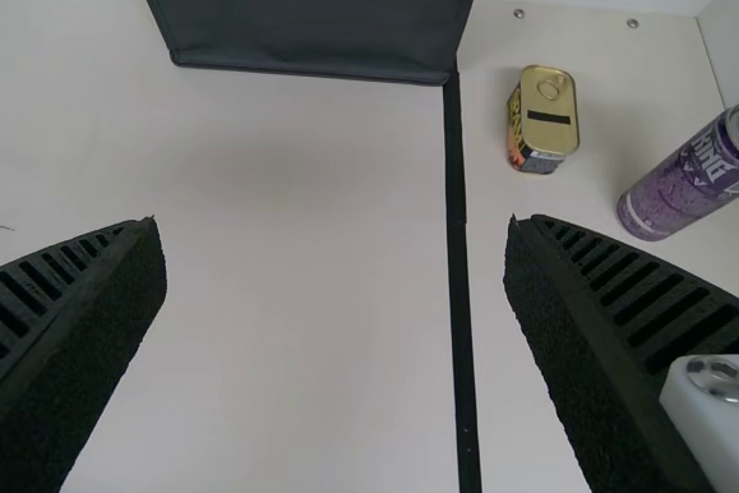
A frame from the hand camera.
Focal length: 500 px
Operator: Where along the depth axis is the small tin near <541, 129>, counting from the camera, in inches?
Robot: Approximately 18.7 in.
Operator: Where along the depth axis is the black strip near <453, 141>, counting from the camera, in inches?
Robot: Approximately 20.3 in.
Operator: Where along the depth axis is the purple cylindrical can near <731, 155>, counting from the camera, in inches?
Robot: Approximately 14.1 in.
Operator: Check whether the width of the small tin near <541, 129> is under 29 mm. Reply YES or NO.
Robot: NO
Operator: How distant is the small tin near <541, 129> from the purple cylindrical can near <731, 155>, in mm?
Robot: Straight line: 156 mm.
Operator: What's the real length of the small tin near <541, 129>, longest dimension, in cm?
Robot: It measures roughly 10.8 cm.
